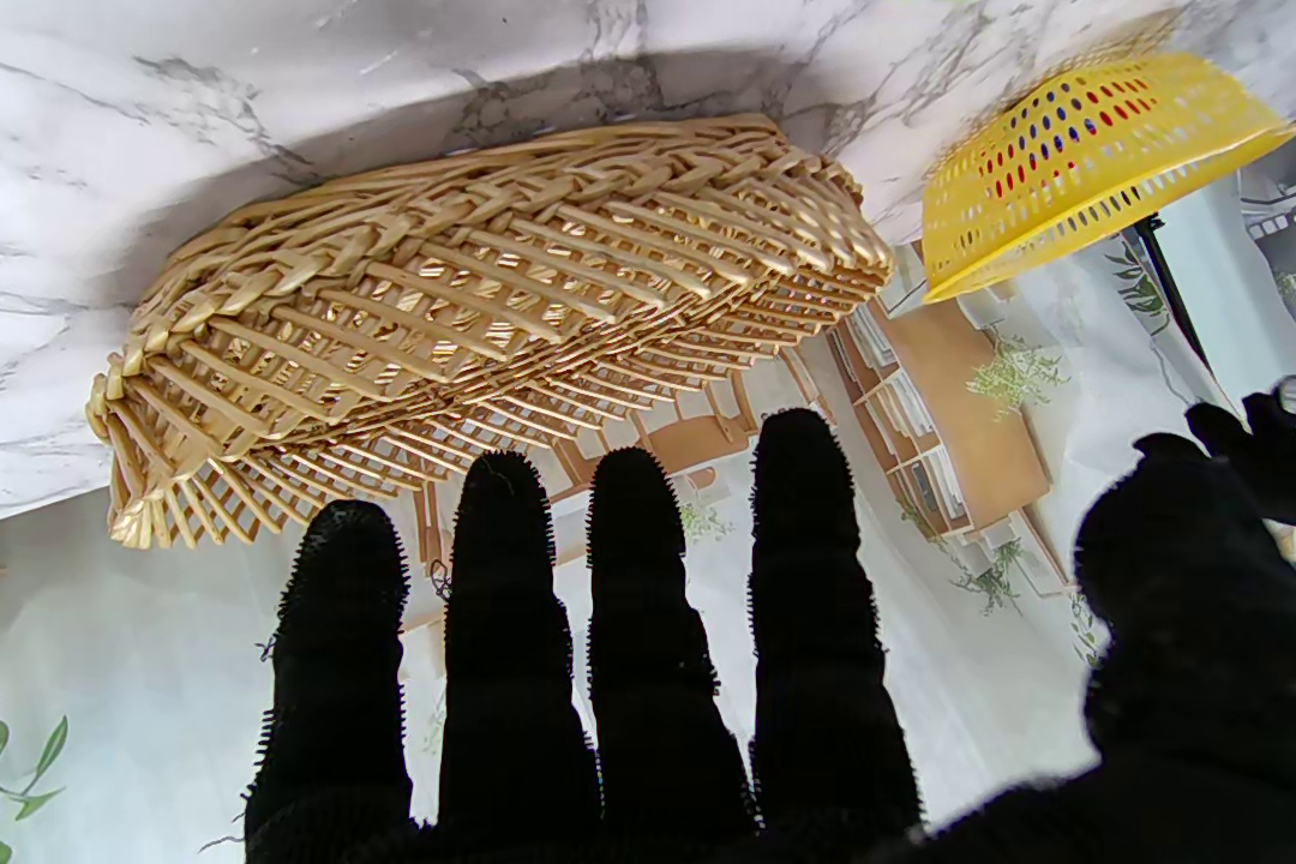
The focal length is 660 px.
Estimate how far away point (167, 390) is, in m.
0.181
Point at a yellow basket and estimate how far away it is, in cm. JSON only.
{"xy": [1132, 130], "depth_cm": 30.0}
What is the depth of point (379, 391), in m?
0.162
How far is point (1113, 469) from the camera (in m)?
1.049
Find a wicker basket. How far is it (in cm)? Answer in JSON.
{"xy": [418, 316], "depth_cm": 16.9}
